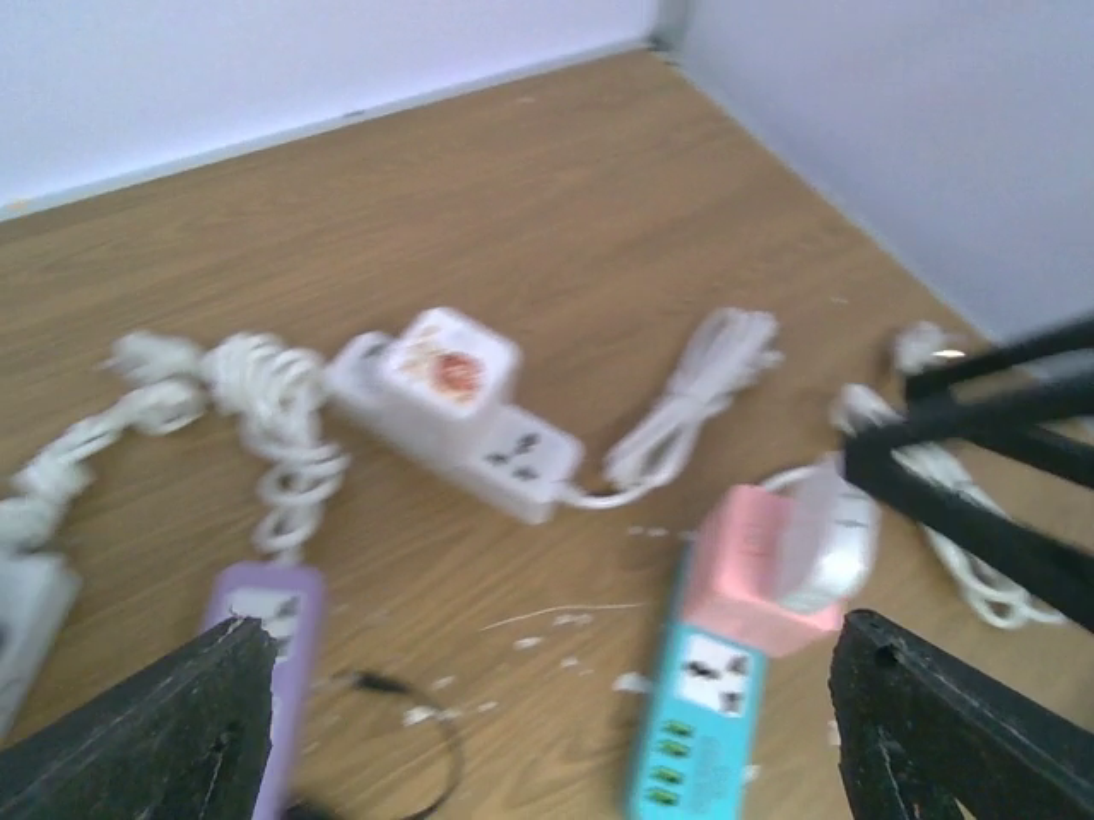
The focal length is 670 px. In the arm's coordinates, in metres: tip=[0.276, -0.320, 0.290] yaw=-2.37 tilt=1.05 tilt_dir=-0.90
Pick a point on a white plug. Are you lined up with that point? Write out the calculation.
White plug: pixel (826, 550)
Going straight down, the gripper lands at: (454, 803)
Error right in the image ≈ 0.133 m
Error up in the image ≈ 0.077 m
Image right, in the arm's axes = (cos(yaw), sin(yaw)) = (cos(-2.37), sin(-2.37)) = (-0.717, -0.697)
Image up, in the arm's axes = (-sin(yaw), cos(yaw)) = (0.697, -0.717)
Move = error right * image right + error up * image up = 0.133 * (-0.717, -0.697) + 0.077 * (0.697, -0.717) = (-0.042, -0.148) m
Target = tip + move = (0.276, -0.320) + (-0.042, -0.148) = (0.234, -0.468) m
Length of the move = sqrt((-0.042)^2 + (-0.148)^2) = 0.154 m
Lined up (within 0.02 m)? 0.154 >= 0.02, so no
